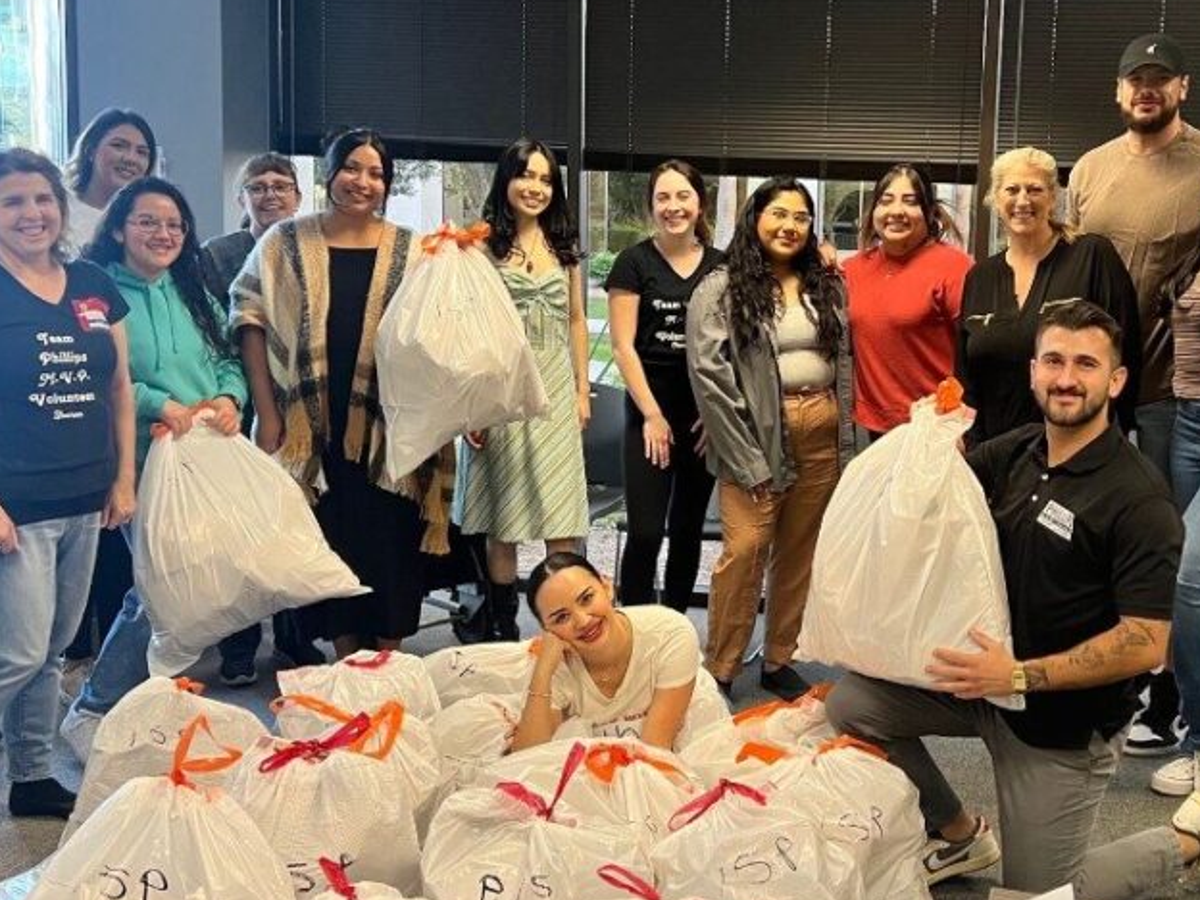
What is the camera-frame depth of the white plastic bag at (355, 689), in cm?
258.6
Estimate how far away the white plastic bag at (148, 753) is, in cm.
245.3
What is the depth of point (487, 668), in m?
2.822
